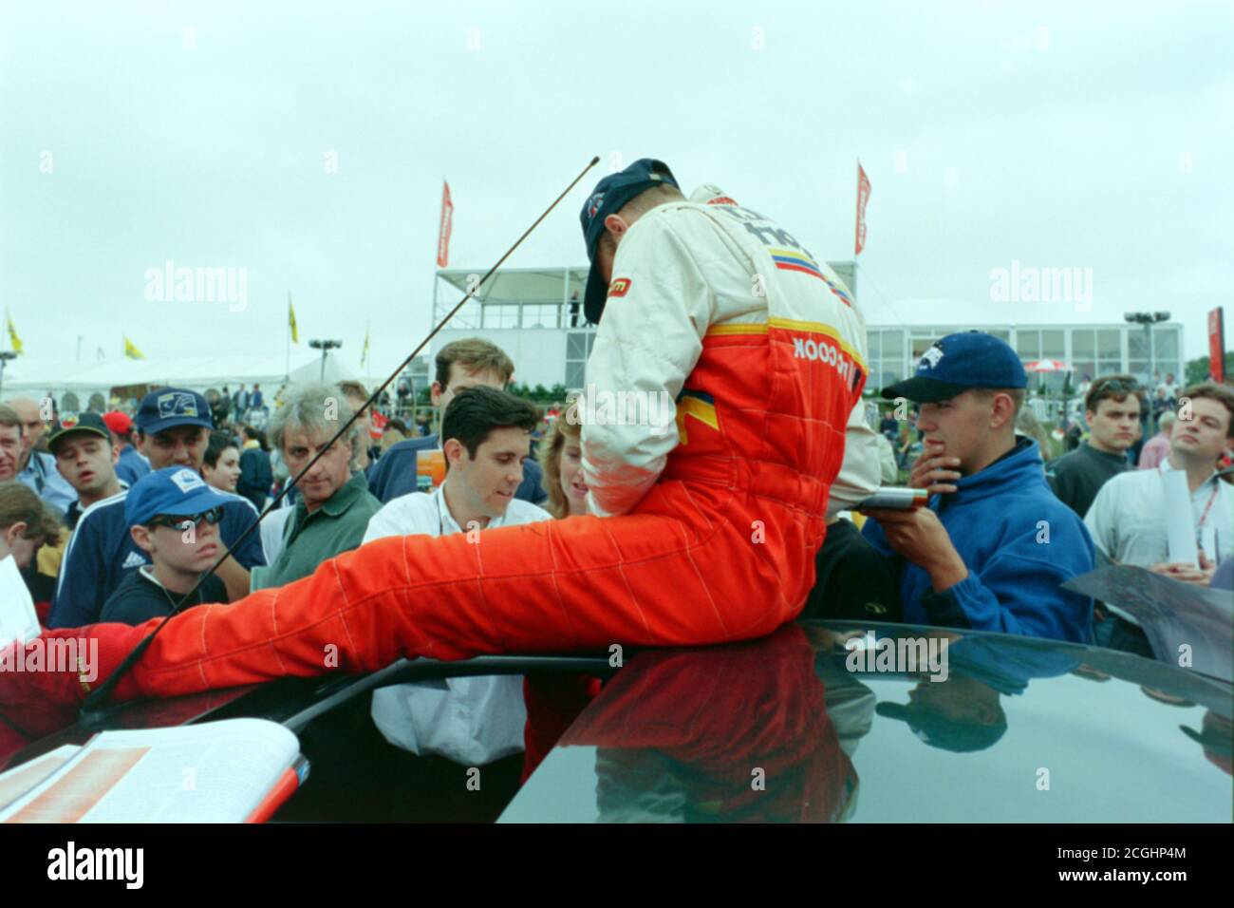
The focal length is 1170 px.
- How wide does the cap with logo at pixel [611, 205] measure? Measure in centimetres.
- The cap with logo at pixel [611, 205]: about 16.0 centimetres.
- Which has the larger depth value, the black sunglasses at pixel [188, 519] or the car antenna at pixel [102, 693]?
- The black sunglasses is the farther one.
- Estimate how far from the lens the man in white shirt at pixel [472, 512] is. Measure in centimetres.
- It's about 215.7 centimetres away.
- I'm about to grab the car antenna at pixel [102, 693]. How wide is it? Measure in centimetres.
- I'd estimate 0.6 centimetres.
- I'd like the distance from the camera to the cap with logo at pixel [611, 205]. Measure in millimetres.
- 1877 millimetres or so.
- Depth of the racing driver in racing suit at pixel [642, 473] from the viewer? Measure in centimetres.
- The racing driver in racing suit at pixel [642, 473] sits about 156.0 centimetres away.
